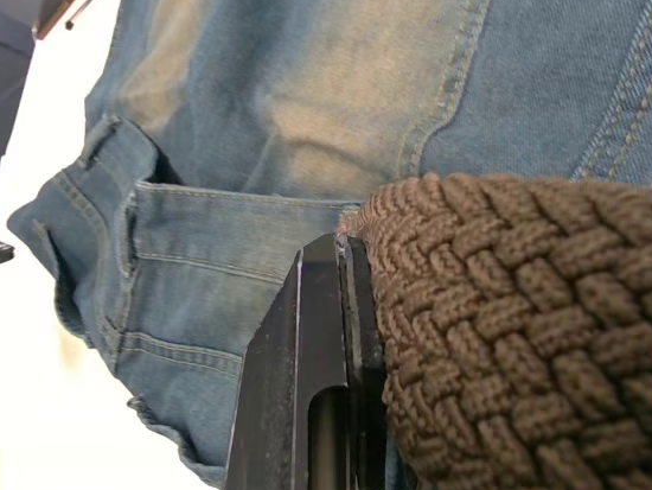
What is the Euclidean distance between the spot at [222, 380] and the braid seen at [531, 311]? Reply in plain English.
~22 cm
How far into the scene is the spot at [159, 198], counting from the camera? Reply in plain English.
That's 28 cm.
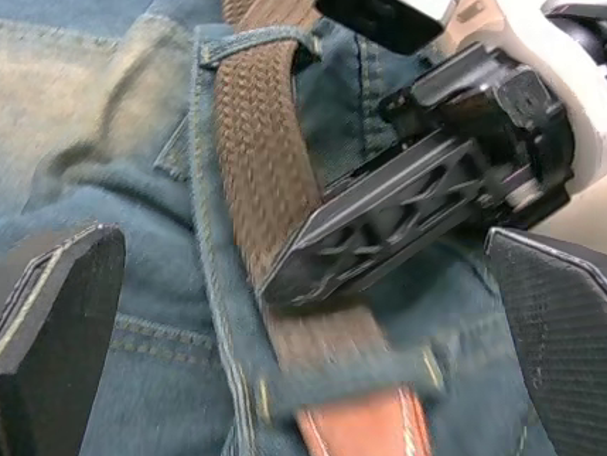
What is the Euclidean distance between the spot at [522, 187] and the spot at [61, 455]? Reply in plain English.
~15 cm
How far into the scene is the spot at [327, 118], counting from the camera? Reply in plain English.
That's 23 cm.
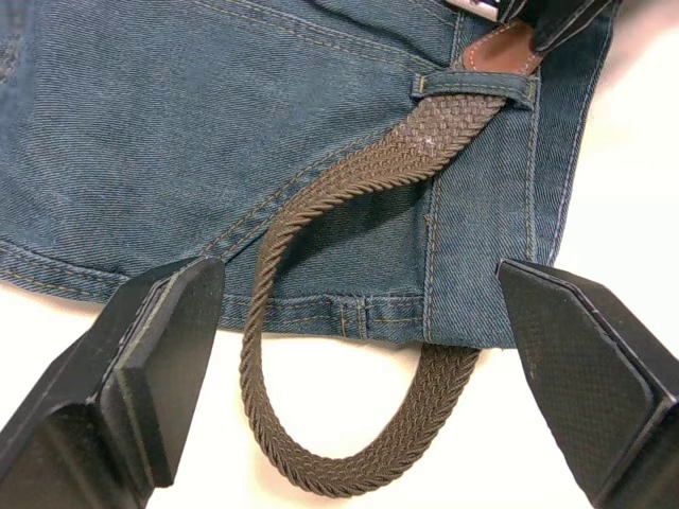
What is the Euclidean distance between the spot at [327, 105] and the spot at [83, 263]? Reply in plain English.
~11 cm
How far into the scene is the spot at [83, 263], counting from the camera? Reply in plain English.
That's 15 cm.
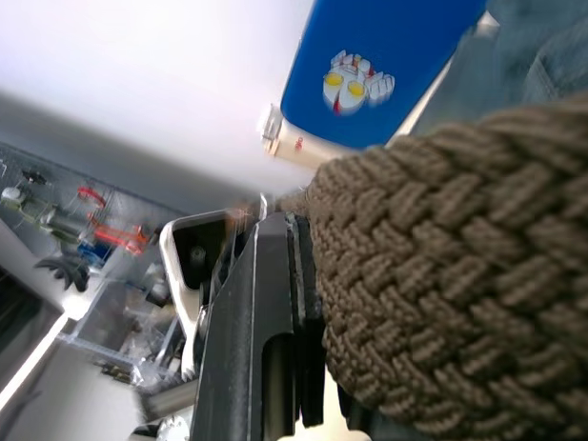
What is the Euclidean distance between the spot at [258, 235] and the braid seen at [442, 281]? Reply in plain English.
~4 cm
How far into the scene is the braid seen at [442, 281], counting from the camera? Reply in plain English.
That's 5 cm.
